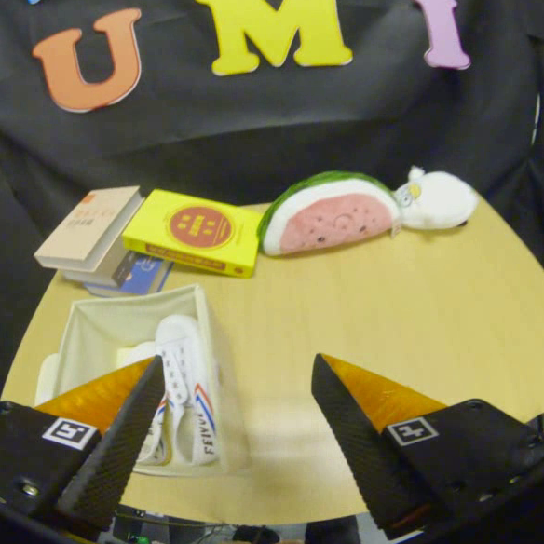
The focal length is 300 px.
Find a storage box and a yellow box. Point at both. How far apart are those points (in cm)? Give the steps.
Storage box: pixel (110, 322), depth ≈ 39.3 cm
Yellow box: pixel (197, 232), depth ≈ 58.4 cm
Offset across the image ≈ 18.5 cm
Depth offset = 58.4 − 39.3 = 19.1 cm
Distance = √(offset across the image² + depth offset²) = √(18.5² + 19.1²) = 26.6 cm
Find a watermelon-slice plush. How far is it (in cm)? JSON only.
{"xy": [333, 210], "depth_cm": 53.7}
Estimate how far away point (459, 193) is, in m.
0.500
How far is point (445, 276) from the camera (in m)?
0.483
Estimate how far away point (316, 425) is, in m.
0.313
